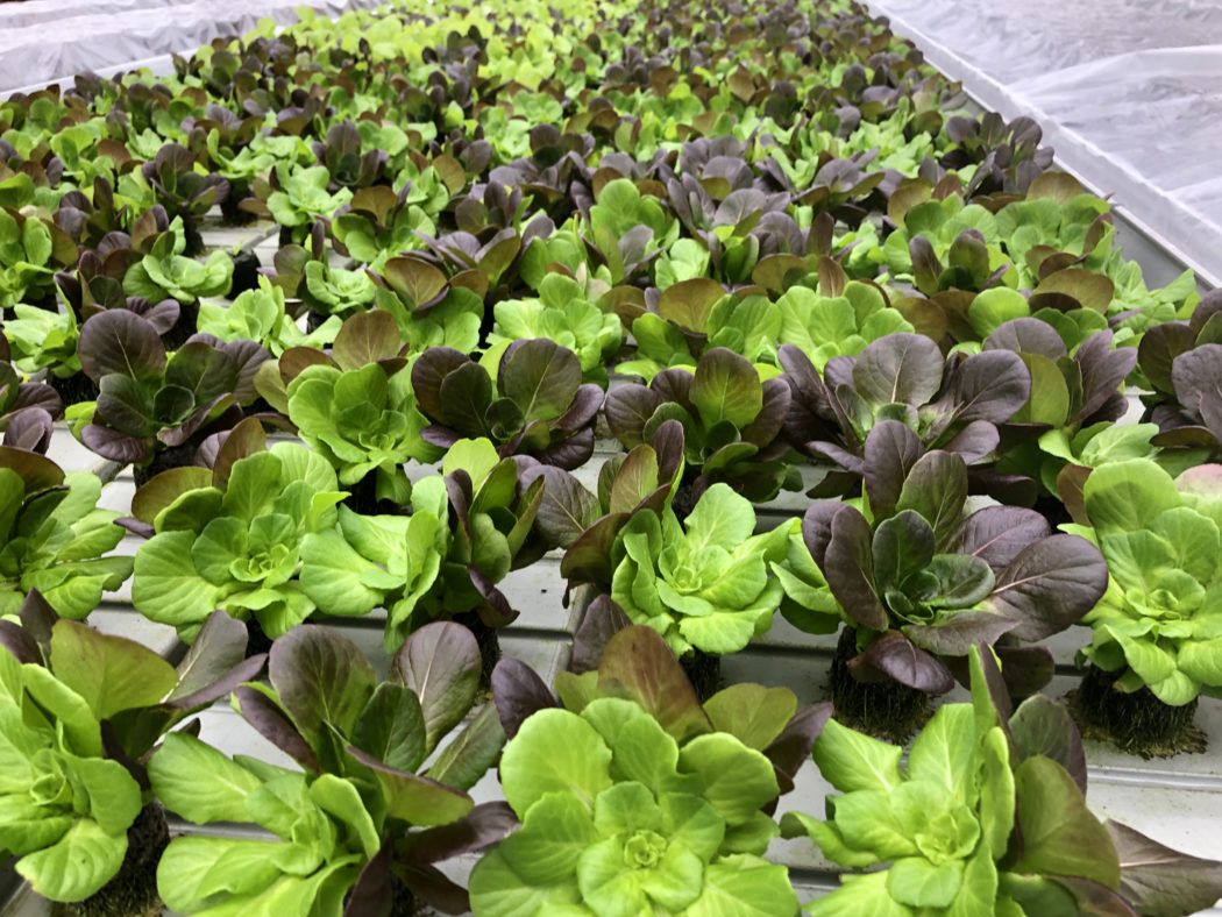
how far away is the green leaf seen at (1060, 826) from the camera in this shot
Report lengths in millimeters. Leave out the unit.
620
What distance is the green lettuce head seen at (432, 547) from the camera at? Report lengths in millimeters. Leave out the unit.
834
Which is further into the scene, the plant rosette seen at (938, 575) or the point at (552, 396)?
point at (552, 396)
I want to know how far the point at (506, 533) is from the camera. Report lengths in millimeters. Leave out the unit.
886
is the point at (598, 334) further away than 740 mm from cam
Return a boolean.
true
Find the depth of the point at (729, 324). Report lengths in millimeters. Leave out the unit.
1110
